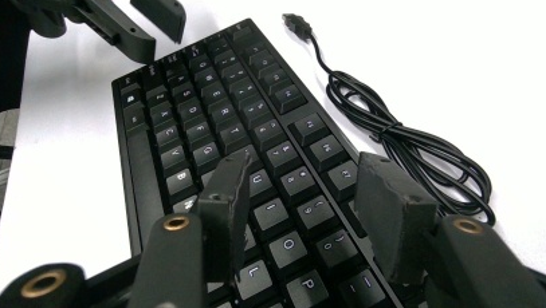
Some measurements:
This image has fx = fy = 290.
The depth at the keys near <286, 156> is 157 mm.
The distance from the camera to point <302, 206> is 138 mm.
Of point <246, 118> and point <448, 22>, the camera is closer to point <246, 118>.
Point <176, 36> is at a depth of 195 mm.
